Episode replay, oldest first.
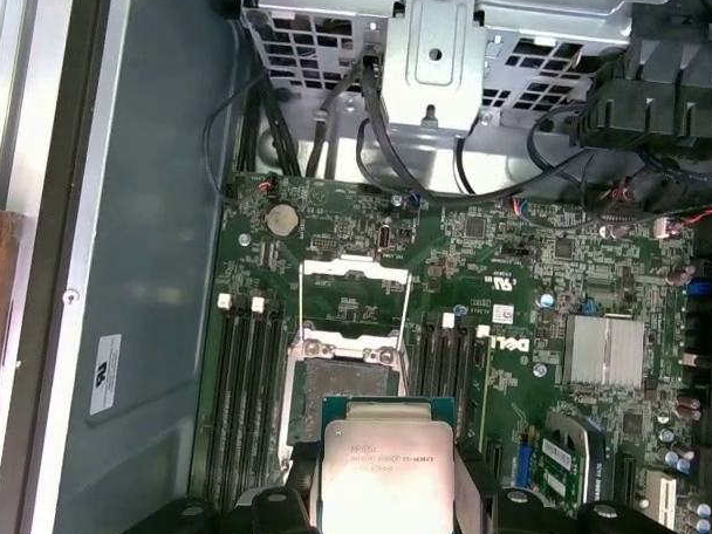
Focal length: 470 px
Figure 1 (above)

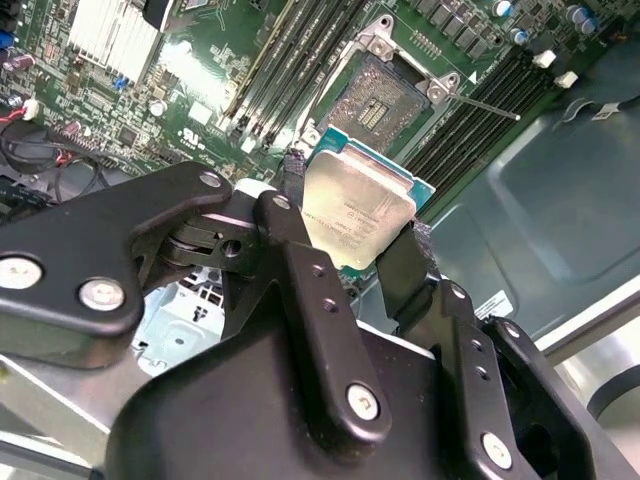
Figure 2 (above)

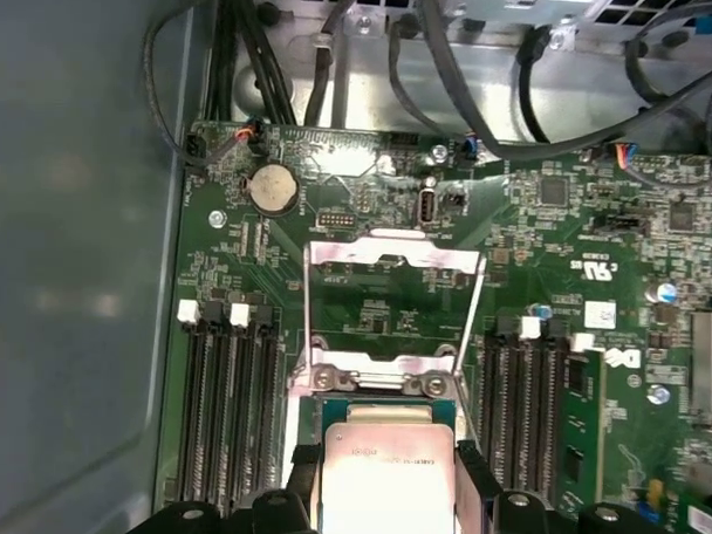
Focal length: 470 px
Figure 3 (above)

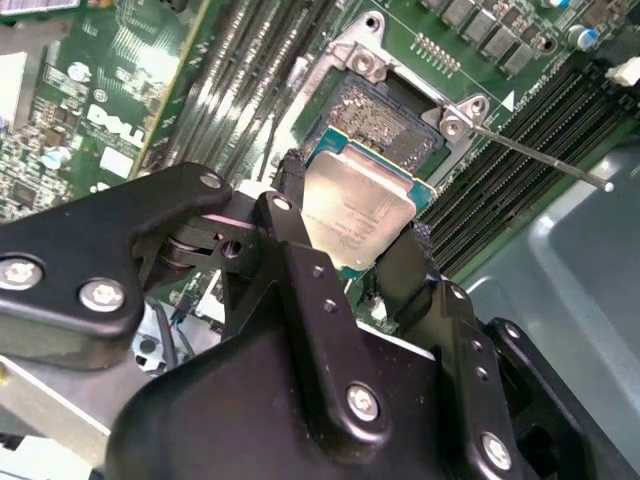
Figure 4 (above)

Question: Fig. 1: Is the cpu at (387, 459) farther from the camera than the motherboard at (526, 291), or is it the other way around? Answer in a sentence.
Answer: I'd go with the motherboard.

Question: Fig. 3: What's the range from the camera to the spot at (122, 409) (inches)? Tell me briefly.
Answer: Looks like 6.5 inches.

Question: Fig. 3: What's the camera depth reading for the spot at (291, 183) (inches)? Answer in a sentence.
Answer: It's roughly 7.8 inches from the lens.

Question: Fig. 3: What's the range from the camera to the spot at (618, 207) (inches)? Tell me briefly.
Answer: Approximately 8.0 inches.

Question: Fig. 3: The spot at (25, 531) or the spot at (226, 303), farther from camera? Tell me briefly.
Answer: Looks like the spot at (226, 303).

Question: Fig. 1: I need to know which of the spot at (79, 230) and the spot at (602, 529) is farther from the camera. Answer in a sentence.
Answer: The spot at (79, 230) is farther.

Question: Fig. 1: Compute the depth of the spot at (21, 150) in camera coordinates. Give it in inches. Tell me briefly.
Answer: Depth: 12.9 inches.

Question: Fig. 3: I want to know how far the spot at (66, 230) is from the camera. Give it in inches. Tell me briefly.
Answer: About 5.0 inches.

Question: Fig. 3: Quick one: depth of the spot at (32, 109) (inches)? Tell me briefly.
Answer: Estimated at 4.4 inches.

